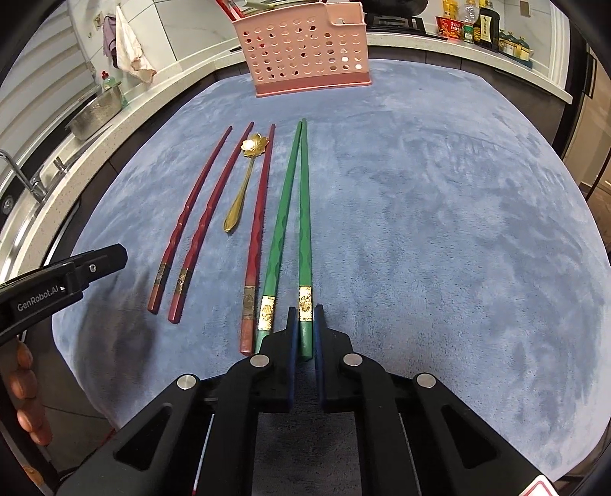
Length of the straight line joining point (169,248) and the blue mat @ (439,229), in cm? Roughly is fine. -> About 20 centimetres, straight-line.
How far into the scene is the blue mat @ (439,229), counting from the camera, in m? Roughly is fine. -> That's 0.14 metres.
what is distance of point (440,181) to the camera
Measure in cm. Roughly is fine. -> Estimated at 16 centimetres.
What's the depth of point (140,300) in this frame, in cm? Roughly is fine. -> Somewhere near 15 centimetres.
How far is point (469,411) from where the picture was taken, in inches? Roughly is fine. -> Point (469,411) sits about 2 inches away.
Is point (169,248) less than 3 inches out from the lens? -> no
